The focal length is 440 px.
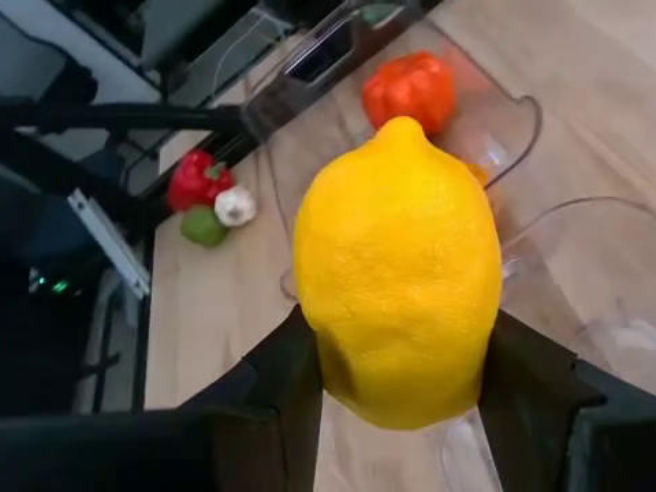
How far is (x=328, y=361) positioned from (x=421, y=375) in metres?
0.02

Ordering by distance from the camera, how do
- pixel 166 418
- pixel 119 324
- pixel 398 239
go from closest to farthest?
pixel 166 418, pixel 398 239, pixel 119 324

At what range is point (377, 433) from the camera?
11.78 inches

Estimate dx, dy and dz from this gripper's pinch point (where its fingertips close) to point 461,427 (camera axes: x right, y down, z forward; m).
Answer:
(0.063, 0.093, 0.159)

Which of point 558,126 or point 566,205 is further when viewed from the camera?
point 558,126

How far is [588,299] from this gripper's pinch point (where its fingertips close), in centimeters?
20.1

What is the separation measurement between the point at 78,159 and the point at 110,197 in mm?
58

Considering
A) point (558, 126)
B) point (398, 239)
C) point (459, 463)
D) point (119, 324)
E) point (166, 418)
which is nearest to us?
point (166, 418)

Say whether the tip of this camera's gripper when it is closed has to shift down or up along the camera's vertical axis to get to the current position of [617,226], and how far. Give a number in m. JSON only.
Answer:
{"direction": "up", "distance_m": 0.032}

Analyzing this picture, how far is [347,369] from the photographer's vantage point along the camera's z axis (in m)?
0.09

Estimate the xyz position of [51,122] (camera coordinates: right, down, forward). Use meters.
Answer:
(-0.299, -0.134, 0.505)

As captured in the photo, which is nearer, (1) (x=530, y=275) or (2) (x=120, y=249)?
(1) (x=530, y=275)

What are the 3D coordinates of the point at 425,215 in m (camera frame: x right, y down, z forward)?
(0.018, -0.005, 0.078)

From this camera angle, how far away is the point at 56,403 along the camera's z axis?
7.294ft

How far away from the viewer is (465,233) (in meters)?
0.08

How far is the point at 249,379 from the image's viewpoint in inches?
2.72

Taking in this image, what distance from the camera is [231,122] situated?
54.2cm

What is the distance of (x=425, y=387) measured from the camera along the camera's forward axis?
8.5cm

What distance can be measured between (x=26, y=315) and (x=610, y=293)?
2555 mm

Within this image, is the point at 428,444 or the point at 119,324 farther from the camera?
the point at 119,324

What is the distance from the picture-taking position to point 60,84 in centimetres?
291.9

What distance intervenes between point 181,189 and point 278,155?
0.388 feet

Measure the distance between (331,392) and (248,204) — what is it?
0.41 meters

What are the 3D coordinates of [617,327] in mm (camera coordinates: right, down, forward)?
(165, 46, 238)

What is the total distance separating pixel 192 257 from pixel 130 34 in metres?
3.28

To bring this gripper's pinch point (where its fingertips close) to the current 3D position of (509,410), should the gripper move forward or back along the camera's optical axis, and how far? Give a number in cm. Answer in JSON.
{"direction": "back", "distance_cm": 3.1}

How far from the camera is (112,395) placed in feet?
7.19
